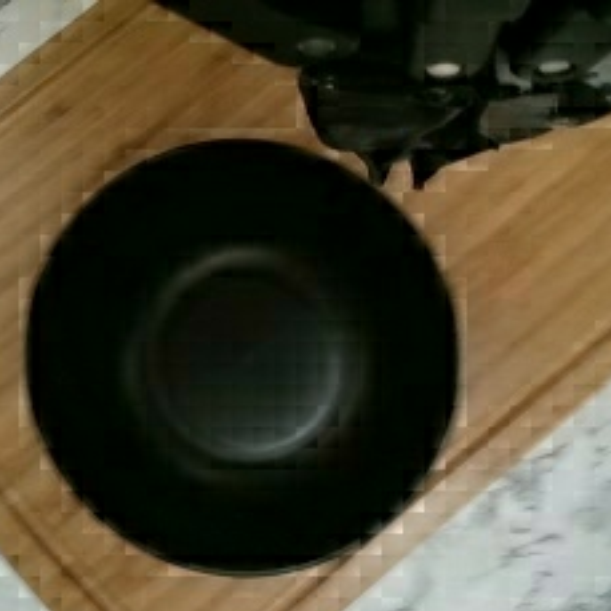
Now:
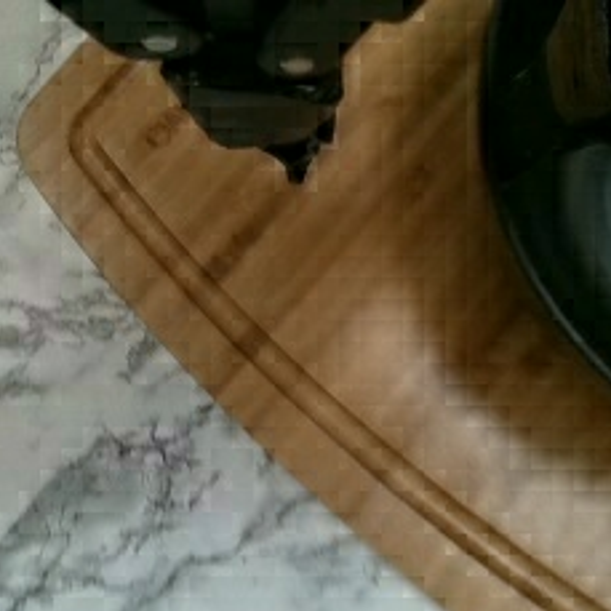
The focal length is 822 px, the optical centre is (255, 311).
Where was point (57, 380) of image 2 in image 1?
out of view
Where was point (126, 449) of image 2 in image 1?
out of view
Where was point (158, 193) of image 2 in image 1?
out of view
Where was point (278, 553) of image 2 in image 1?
out of view
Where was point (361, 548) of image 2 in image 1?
out of view
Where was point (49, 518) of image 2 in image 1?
out of view
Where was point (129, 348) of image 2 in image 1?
out of view
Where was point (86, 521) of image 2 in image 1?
out of view
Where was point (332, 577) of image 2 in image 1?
out of view
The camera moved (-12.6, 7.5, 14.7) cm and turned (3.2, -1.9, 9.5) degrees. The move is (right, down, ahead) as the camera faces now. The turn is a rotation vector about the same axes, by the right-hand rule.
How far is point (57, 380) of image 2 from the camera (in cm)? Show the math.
In image 1: out of view, so can't triangulate
Estimated depth ≈ 26.6 cm
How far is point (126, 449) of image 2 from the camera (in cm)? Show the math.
In image 1: out of view, so can't triangulate
Estimated depth ≈ 26.0 cm
